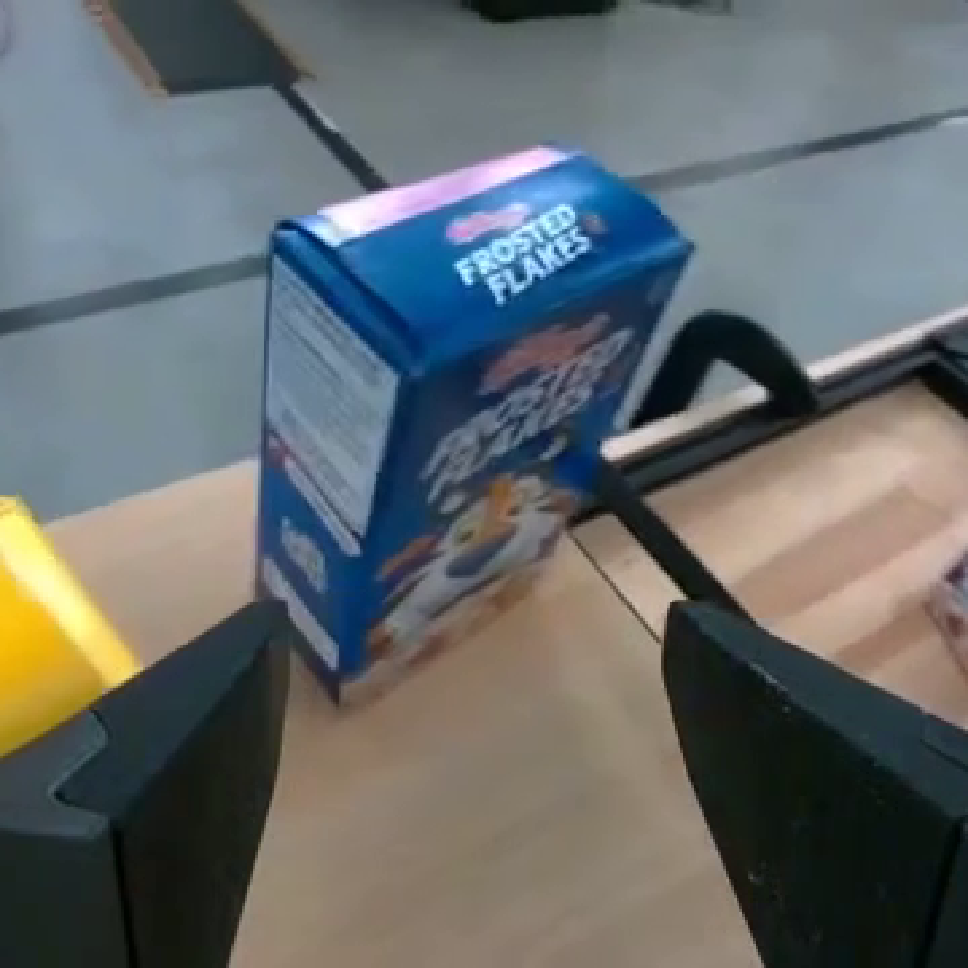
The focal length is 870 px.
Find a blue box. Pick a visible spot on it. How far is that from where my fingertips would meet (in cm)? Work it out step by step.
Where the fingertips would meet: pixel (489, 643), depth ≈ 11.0 cm
Blue box: pixel (458, 404), depth ≈ 15.1 cm
Ahead = object depth - fingertip depth = 15.1 - 11.0 = 4.1 cm
Right of the fingertips ≈ -0.2 cm
Down from the fingertips ≈ -3.4 cm
Distance = √(ahead² + right² + down²) = √(4.1² + (-0.2)² + (-3.4)²) = 5.3 cm
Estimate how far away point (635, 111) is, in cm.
289.5
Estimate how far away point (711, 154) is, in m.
2.771
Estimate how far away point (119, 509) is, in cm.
25.5
